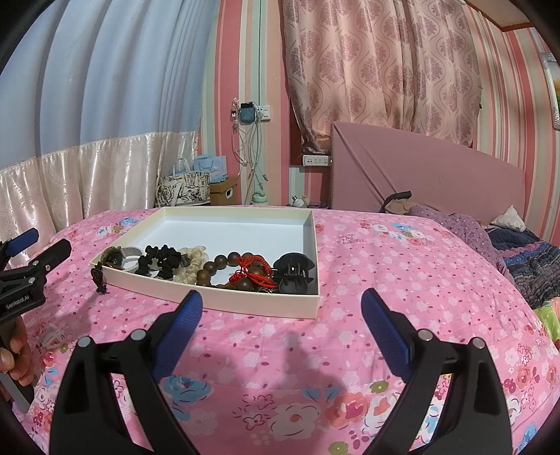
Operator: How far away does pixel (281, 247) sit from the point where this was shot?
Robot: 34.2 cm
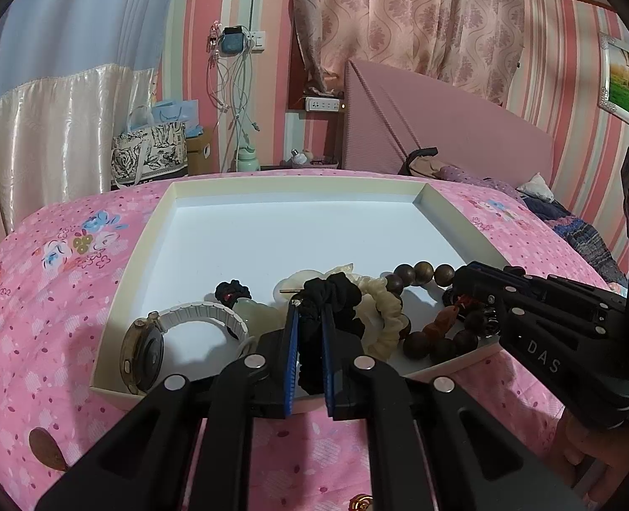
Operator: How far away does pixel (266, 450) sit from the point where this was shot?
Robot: 10.4 cm
